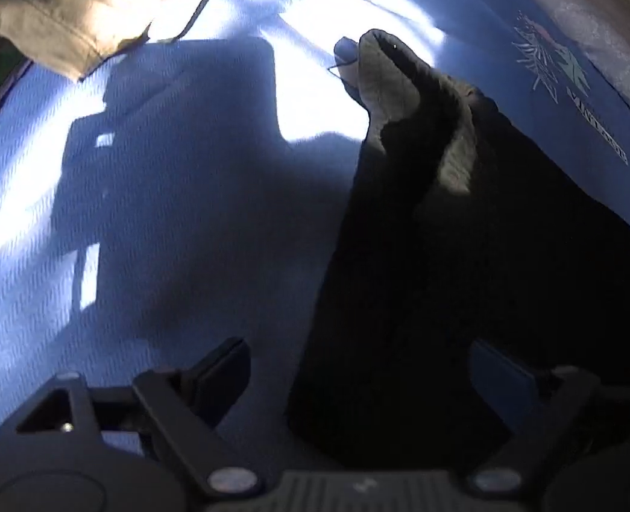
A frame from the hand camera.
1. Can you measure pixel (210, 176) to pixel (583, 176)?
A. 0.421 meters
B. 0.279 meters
A
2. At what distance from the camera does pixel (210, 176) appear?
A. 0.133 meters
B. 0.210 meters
B
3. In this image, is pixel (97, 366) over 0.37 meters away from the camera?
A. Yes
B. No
B
